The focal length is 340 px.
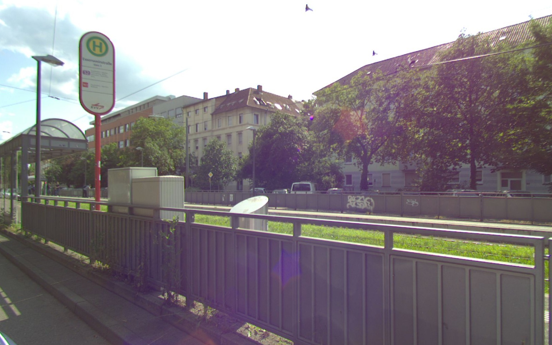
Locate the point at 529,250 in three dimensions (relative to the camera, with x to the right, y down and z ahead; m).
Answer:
(5.57, 1.66, 7.37)

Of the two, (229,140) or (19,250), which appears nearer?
(19,250)

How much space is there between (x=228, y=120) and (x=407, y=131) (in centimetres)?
4298

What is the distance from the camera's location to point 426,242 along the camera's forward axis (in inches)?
346

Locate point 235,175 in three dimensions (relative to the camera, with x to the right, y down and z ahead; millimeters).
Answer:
(-4466, 320, 37693)

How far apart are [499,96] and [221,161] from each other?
2671 centimetres

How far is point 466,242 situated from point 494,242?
3.63ft

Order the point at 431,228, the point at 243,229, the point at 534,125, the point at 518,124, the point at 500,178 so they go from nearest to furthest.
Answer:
the point at 431,228 → the point at 243,229 → the point at 534,125 → the point at 518,124 → the point at 500,178

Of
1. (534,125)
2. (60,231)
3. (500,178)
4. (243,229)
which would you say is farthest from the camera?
(500,178)

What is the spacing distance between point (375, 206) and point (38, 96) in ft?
39.7

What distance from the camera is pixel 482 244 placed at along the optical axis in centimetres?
961

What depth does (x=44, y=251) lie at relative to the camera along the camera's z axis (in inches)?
264

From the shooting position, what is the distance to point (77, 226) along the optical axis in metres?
5.80

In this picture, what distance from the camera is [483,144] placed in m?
20.6

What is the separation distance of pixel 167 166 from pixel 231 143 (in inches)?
637

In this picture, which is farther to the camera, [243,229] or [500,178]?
[500,178]

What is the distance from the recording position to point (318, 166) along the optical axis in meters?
33.9

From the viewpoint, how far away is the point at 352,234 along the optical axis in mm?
10090

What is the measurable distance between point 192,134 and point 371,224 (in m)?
63.1

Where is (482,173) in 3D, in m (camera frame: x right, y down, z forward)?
(20.80, 0.14, 34.01)

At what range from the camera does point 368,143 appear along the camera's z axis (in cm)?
2789

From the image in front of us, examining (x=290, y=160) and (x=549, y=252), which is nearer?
(x=549, y=252)

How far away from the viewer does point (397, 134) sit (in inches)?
1041
